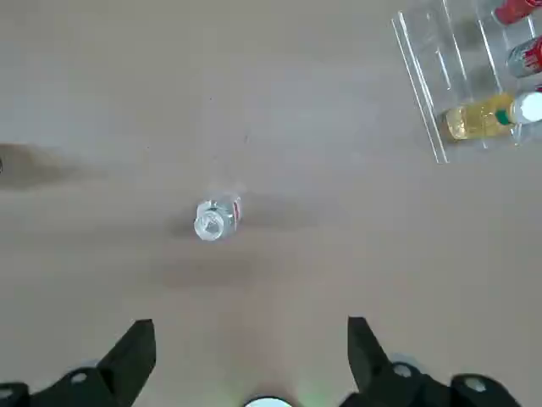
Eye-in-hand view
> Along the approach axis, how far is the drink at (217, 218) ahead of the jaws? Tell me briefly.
Estimated 0.314 m.
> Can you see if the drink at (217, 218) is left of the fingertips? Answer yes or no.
Yes.
